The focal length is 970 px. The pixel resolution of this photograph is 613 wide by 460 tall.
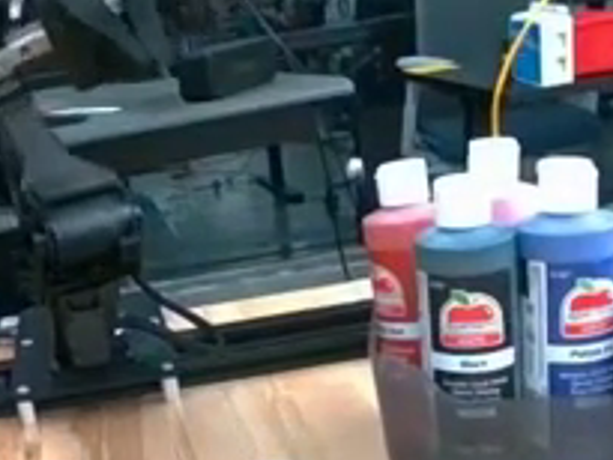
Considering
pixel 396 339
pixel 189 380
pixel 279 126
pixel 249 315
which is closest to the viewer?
pixel 396 339

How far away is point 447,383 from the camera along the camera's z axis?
525 mm

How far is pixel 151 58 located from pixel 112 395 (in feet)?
1.050

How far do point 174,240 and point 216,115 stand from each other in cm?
294.4

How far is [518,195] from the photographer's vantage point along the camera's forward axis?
54.5 centimetres

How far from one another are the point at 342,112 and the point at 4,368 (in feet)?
1.994

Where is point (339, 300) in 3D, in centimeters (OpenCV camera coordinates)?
(2.5, 6.1, 85.5)

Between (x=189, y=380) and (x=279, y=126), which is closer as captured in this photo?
(x=189, y=380)

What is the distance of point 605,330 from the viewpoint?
1.707 feet

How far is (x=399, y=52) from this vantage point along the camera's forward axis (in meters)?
3.911

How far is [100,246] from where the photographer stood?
2.197 feet

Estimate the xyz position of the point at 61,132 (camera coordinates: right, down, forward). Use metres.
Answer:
(-0.287, -0.115, 1.125)

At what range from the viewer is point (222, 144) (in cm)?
115.4

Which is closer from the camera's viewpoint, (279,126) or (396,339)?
(396,339)

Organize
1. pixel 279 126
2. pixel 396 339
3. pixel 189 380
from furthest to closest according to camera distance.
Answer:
pixel 279 126
pixel 189 380
pixel 396 339

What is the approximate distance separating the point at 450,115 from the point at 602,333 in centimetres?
269.3

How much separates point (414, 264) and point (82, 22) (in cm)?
21.4

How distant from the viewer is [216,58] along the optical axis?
46.33 inches

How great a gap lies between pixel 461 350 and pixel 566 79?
1909 mm

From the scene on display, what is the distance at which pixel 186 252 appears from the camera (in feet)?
13.222

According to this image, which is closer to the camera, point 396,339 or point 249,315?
point 396,339

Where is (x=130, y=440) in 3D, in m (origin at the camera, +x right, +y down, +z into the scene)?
(-0.117, 0.141, 0.637)

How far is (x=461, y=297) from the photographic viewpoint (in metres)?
0.514
